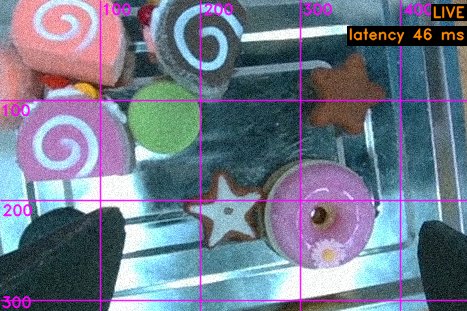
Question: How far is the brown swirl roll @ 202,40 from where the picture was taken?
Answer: 0.297 m.

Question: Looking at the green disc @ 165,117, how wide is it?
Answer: 0.044 m.

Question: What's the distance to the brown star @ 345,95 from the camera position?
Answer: 0.331 m.

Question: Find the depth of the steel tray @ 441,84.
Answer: 0.354 m.

